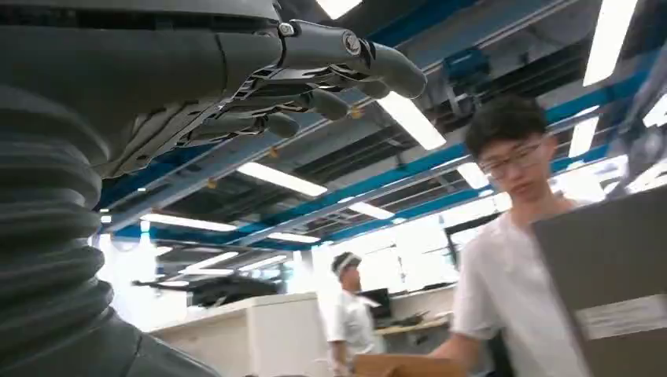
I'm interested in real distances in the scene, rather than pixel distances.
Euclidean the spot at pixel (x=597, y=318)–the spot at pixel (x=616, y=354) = 3.3 cm.
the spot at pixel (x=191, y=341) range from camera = 98.6 cm.
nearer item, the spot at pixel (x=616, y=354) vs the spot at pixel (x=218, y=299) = The spot at pixel (x=616, y=354).
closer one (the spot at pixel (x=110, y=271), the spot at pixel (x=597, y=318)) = The spot at pixel (x=597, y=318).
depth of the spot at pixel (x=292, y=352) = 64.7 cm.
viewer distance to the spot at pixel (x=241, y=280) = 72.0 cm.
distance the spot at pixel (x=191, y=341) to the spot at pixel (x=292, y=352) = 50.1 cm.
